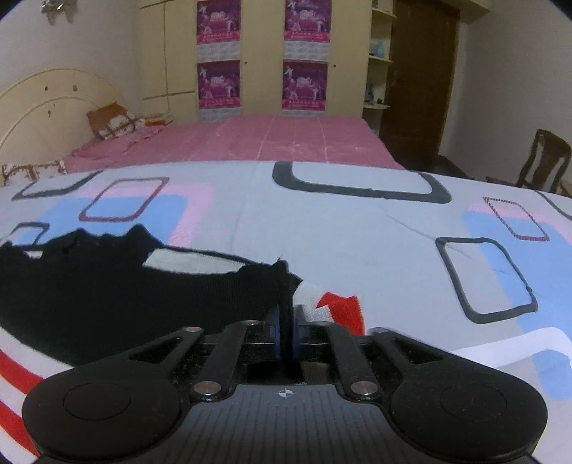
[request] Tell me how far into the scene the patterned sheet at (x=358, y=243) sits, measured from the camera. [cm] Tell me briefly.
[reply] The distance from the camera to the patterned sheet at (x=358, y=243) is 25.2 centimetres.
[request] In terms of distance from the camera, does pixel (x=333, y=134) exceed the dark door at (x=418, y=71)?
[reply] No.
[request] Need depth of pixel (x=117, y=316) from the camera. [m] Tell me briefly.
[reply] Pixel (x=117, y=316) sits 0.162 metres from the camera.
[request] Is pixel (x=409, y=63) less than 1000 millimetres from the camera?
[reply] No.
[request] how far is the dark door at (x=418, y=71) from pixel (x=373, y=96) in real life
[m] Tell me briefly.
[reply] Between pixel (x=373, y=96) and the dark door at (x=418, y=71), the distance is 0.654 metres.
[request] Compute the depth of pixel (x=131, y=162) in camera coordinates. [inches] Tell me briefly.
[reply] Along the camera's viewing axis, pixel (x=131, y=162) is 46.6 inches out.
